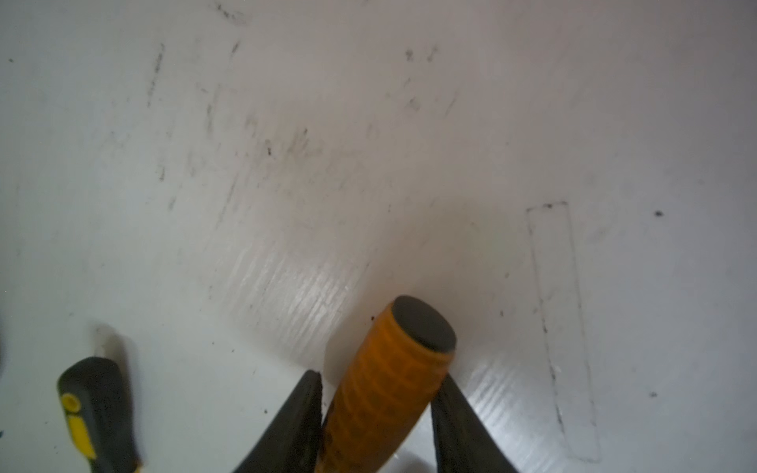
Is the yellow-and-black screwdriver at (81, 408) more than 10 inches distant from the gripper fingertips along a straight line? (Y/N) N
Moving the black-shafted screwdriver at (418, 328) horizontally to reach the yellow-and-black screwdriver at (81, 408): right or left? left
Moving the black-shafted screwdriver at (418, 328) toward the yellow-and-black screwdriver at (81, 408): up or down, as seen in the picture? down
